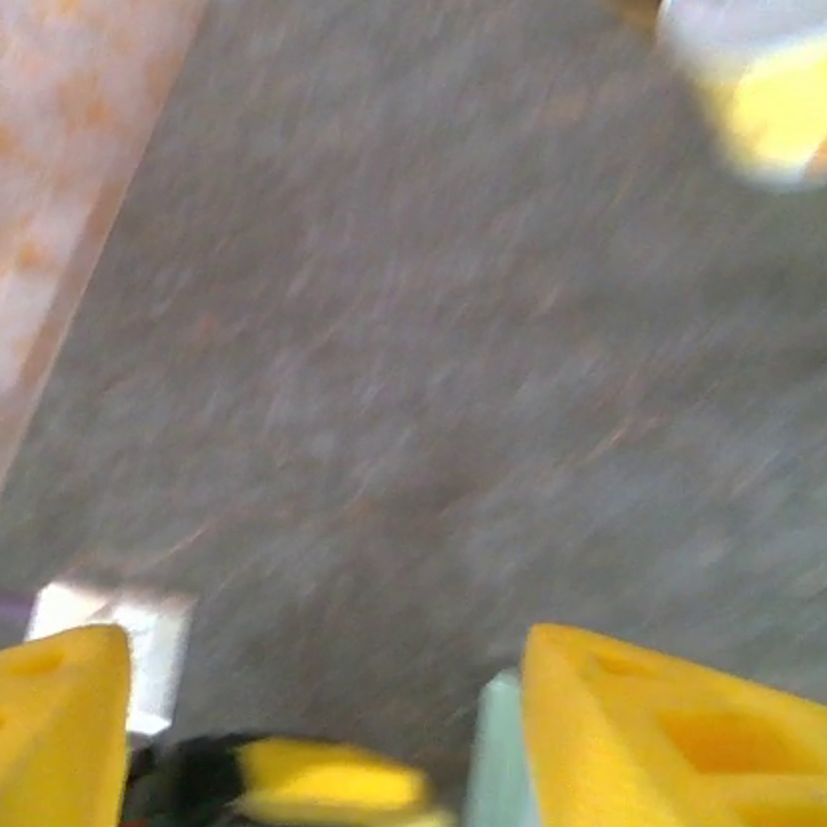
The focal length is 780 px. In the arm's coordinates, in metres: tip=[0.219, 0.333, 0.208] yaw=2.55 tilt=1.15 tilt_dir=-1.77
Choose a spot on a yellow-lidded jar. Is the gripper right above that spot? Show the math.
Yellow-lidded jar: at (798, 36)
Spot straight below the gripper: (771, 761)
Offset right in the picture ≈ 0.076 m
Offset up in the picture ≈ 0.186 m
Picture right, in the arm's axes = (cos(yaw), sin(yaw)) = (cos(2.55), sin(2.55)) = (-0.830, 0.558)
Picture up, in the arm's axes = (-sin(yaw), cos(yaw)) = (-0.558, -0.830)
Move = offset right · picture right + offset up · picture up = 0.076 · (-0.830, 0.558) + 0.186 · (-0.558, -0.830) = (-0.167, -0.112) m
Goal = tip + move = (0.219, 0.333) + (-0.167, -0.112) = (0.052, 0.221) m
Length of the move = √((-0.167)² + (-0.112)²) = 0.201 m
Lined up (within 0.02 m)? 0.201 ≥ 0.02, so no
